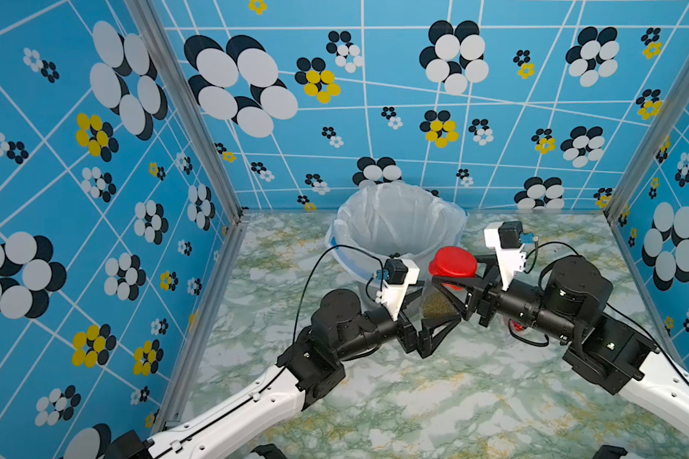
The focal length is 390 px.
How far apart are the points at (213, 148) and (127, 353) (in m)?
0.562
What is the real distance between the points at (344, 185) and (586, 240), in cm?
73.8
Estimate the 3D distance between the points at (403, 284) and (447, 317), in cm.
9.1
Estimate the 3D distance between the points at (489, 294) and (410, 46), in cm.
63.9
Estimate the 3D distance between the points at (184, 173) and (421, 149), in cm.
62.3
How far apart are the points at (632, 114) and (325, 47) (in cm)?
77.8
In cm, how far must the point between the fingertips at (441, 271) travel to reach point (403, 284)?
6.8
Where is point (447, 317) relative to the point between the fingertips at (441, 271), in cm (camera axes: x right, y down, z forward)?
0.9, 7.2, -0.3
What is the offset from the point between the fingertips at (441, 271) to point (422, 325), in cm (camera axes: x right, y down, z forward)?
-3.1, 7.9, -2.9
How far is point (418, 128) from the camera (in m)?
1.053
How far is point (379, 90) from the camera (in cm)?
96.6
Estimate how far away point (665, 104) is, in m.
0.976
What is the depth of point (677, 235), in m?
0.993
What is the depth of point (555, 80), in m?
0.952
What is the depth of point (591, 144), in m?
1.089
